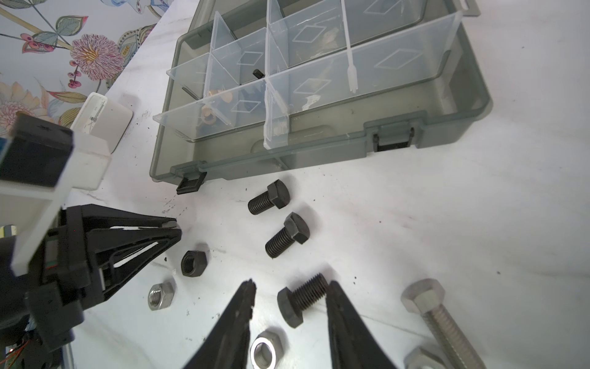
1. Would a gripper moving from the silver bolt seen at x=422, y=296 to the small silver nut seen at x=160, y=295 need to go rightward in the frame?
no
2. In which direction, leftward or rightward from the camera, would a sideways sweep of the small silver nut seen at x=160, y=295 bring it into contact with the silver bolt seen at x=422, y=296?
rightward
